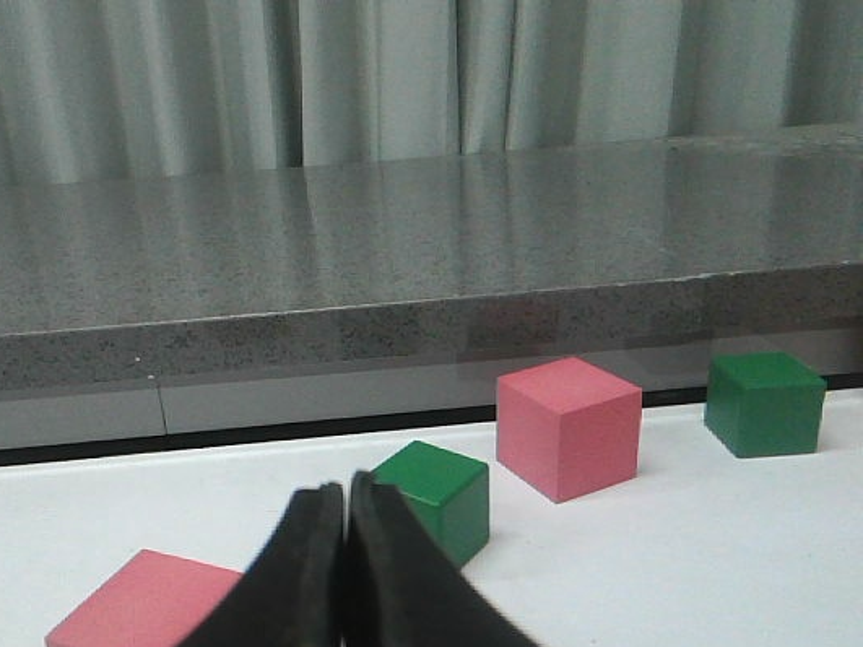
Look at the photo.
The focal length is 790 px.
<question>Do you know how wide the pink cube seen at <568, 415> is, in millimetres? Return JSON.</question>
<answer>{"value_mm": 83}</answer>
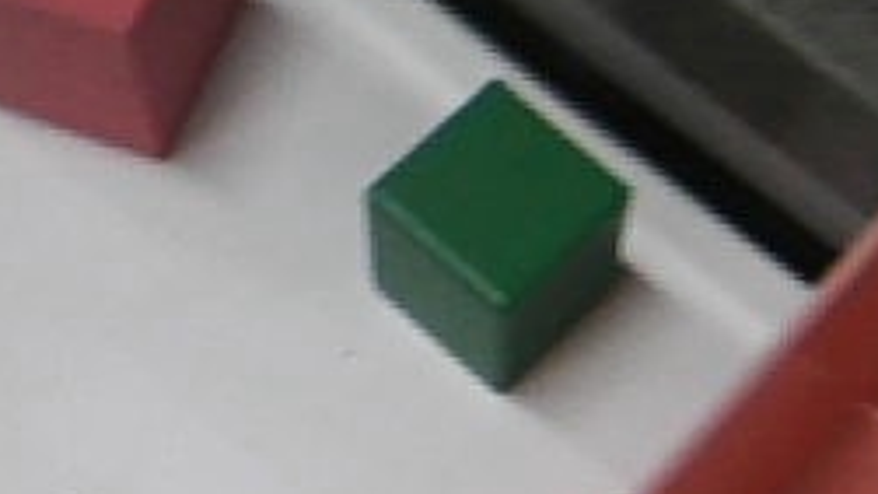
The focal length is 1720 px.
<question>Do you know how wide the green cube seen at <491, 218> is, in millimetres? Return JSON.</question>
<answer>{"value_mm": 62}</answer>
